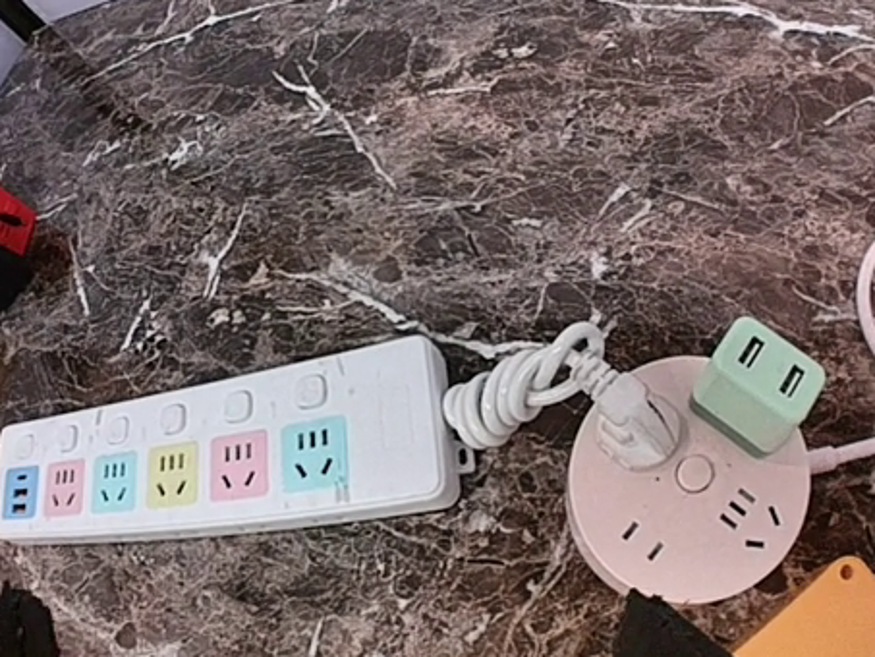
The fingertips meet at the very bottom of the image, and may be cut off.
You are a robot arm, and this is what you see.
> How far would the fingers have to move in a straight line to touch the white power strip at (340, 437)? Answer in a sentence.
Distance from the claw tips to the white power strip at (340, 437) is estimated at 205 millimetres.
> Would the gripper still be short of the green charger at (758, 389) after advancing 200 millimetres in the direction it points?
no
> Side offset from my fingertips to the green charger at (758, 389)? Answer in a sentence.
The side offset from the fingertips to the green charger at (758, 389) works out to 136 millimetres right.
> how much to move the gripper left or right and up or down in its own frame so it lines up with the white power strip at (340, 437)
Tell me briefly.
Go 4 millimetres left and 94 millimetres down.
